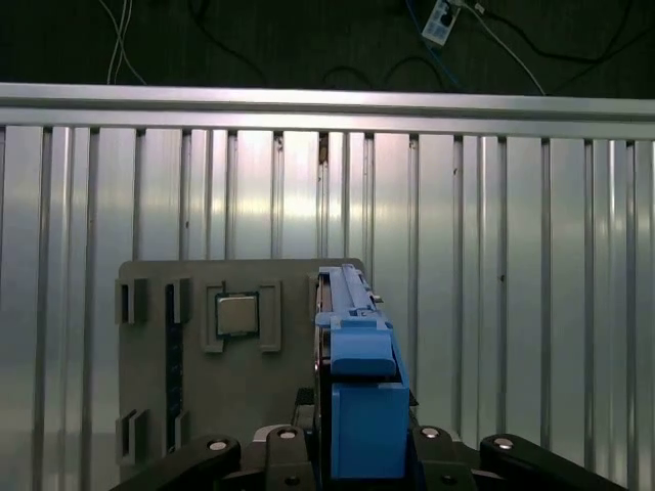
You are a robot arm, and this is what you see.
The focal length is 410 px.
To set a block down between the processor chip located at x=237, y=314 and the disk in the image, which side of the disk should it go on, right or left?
left

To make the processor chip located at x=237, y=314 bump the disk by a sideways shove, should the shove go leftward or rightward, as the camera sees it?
rightward

